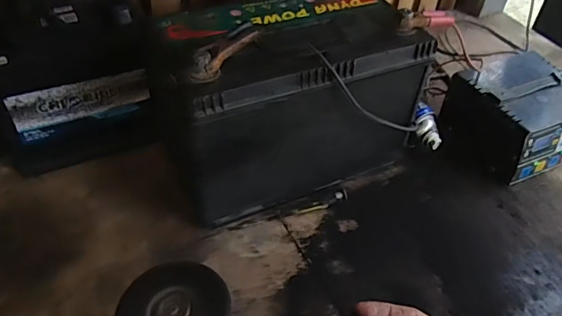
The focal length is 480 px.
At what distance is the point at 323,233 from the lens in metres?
0.59

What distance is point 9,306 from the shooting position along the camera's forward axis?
515 mm

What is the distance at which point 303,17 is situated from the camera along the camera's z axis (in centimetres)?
57.5

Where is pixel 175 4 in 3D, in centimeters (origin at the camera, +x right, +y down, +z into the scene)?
(-16.7, -24.3, 77.5)

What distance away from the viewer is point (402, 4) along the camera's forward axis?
3.319 feet

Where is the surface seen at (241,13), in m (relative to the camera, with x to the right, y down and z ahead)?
(-0.045, -0.170, 0.572)

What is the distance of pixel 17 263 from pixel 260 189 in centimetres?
29.1

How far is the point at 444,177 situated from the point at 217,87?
1.249 ft

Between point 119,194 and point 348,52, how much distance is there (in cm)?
34.2

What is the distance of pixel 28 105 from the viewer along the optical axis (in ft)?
1.92

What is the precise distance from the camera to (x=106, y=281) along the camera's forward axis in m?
0.53

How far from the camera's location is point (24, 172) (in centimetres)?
64.6

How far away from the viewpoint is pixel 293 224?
60.2 centimetres

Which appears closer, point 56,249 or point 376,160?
point 56,249

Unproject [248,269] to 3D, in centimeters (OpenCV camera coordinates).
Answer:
(-3.7, 13.1, 55.4)

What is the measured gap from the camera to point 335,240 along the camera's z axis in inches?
23.11

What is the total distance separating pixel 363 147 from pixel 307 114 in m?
0.12

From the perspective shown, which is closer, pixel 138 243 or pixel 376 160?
pixel 138 243

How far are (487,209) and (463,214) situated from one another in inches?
1.43

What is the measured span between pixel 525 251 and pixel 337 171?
0.26 meters

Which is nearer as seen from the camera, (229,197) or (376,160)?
(229,197)
